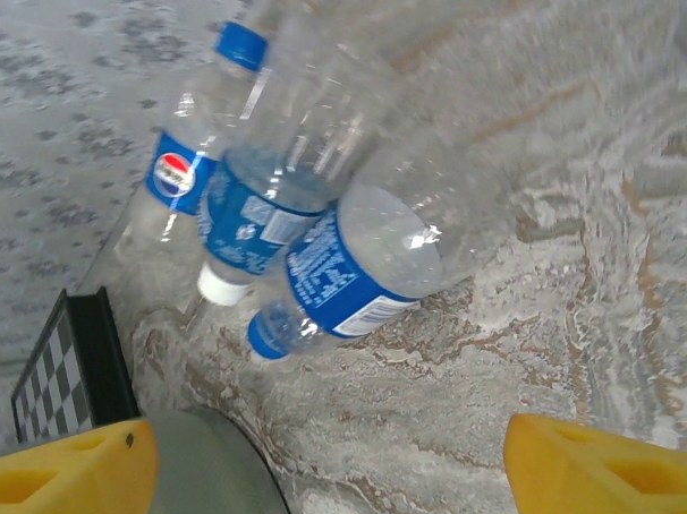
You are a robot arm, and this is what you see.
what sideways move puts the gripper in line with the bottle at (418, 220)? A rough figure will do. Right by 0.04 m
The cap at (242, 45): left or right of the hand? Left
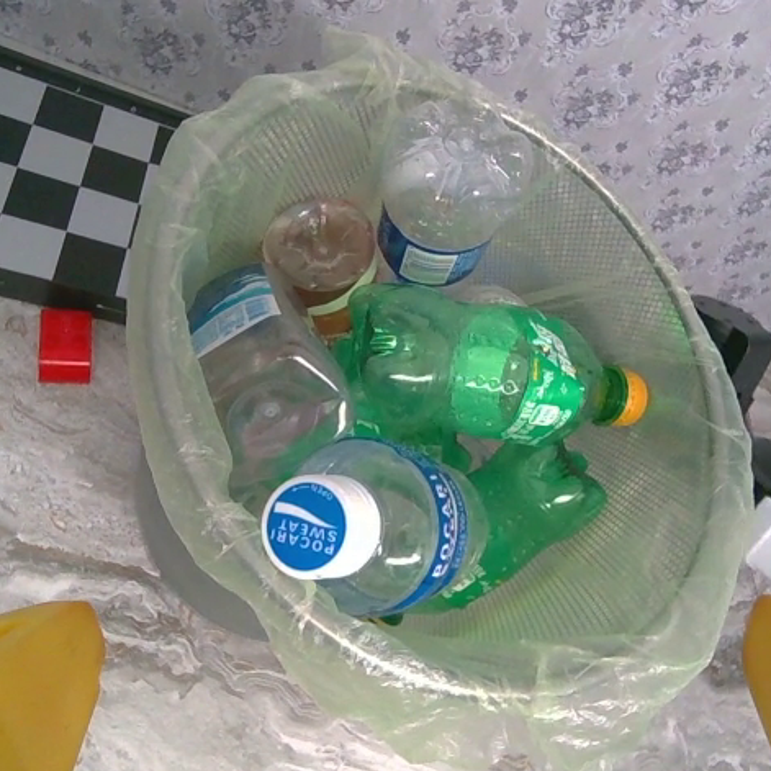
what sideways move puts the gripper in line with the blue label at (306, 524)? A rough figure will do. Left by 0.03 m
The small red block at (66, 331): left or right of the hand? Left
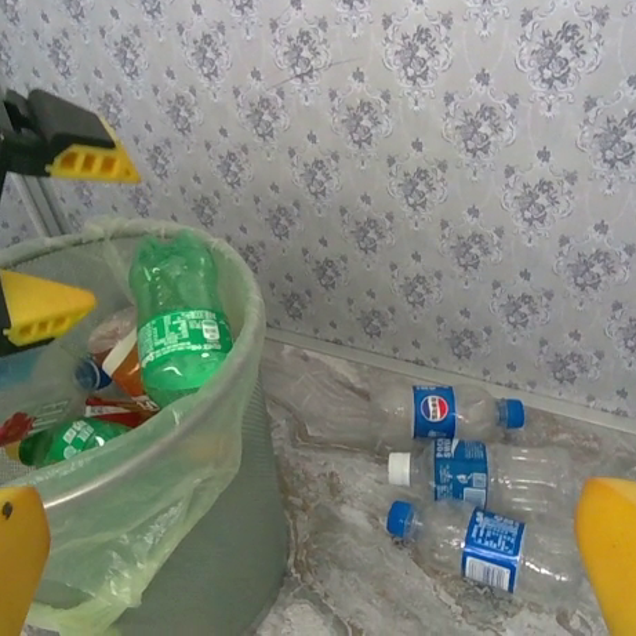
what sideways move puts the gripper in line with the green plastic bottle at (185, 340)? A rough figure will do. Left by 0.07 m
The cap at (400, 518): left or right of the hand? Right
